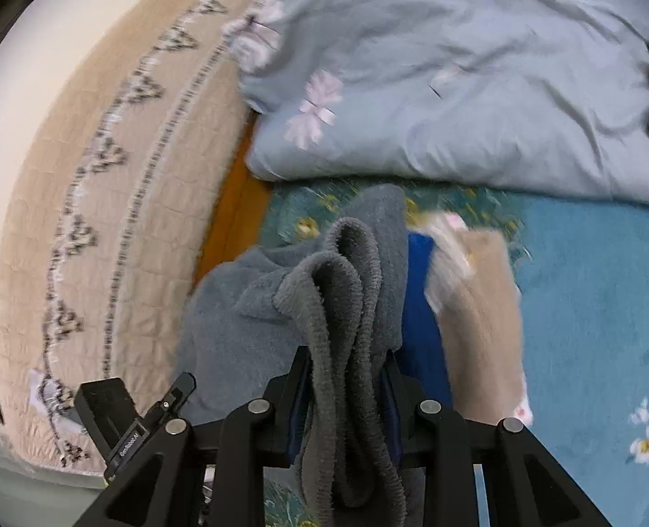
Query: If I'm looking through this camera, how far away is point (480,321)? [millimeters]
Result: Approx. 157 mm
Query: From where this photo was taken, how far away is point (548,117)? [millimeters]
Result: Approx. 202 mm
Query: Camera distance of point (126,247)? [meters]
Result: Approx. 0.420 m
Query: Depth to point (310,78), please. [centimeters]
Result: Approx. 44.4 cm
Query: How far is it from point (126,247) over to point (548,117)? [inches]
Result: Approx. 26.1 in
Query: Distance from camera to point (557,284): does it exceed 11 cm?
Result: Yes
